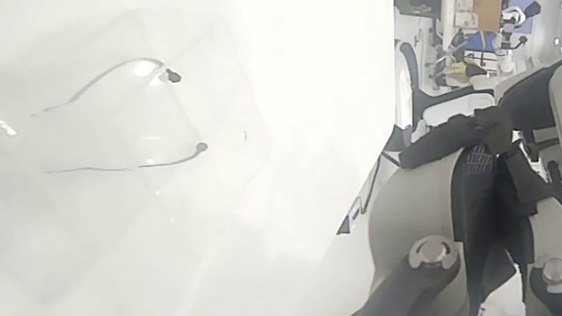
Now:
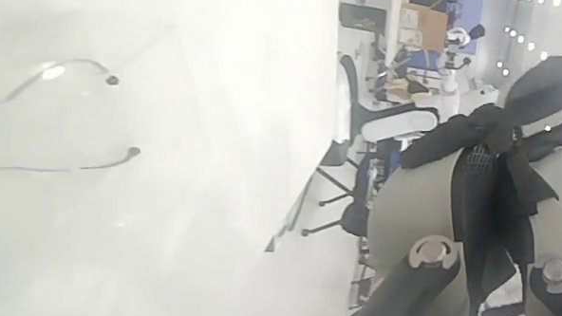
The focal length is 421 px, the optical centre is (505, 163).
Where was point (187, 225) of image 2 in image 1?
[258, 215]
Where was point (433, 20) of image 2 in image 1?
[488, 0]
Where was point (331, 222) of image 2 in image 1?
hidden
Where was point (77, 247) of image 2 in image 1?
[154, 240]
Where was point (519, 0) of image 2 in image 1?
out of view
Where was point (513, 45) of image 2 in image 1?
out of view
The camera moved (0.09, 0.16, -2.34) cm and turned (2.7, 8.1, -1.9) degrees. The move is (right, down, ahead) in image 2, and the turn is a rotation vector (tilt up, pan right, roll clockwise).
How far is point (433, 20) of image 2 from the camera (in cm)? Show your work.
Match in image 1: (488, 0)
Lens distortion: small
Without the rotation = (488, 0) rotated by (-2.7, -8.1, 1.9) degrees = (434, 19)
Disparity in x = 434 - 433 = 1 px, too small to triangulate
Depth by eye: about 234.1 cm
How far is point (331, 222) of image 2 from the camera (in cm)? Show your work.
Match in image 1: hidden, so can't triangulate
Depth by eye: about 354.1 cm
